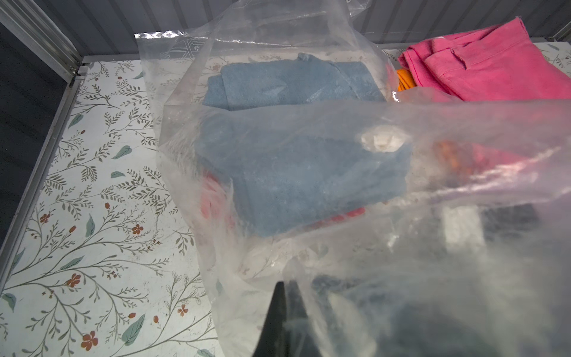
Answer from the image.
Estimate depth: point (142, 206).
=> Roughly 304 millimetres from the viewpoint.
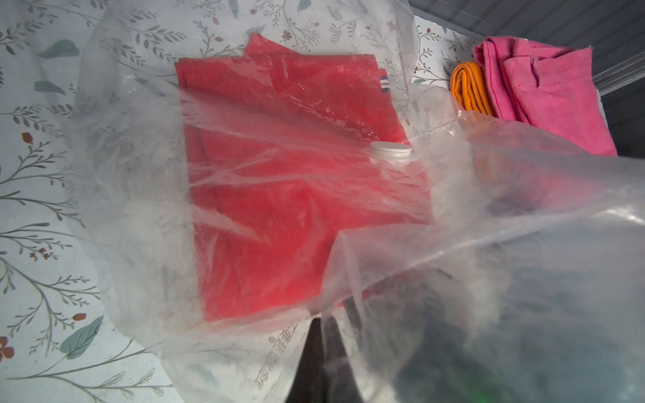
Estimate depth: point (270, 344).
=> Roughly 222 millimetres from the viewpoint.
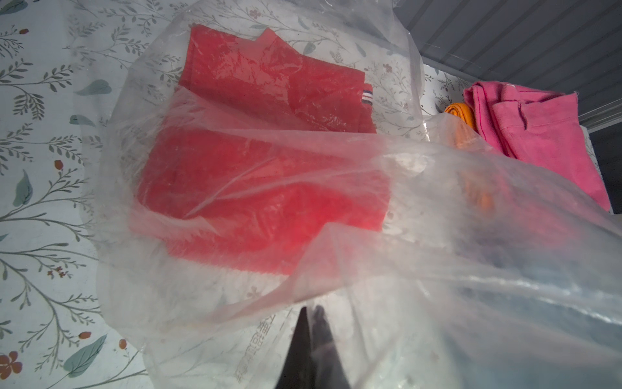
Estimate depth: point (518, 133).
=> Roughly 330 millimetres from the viewpoint.
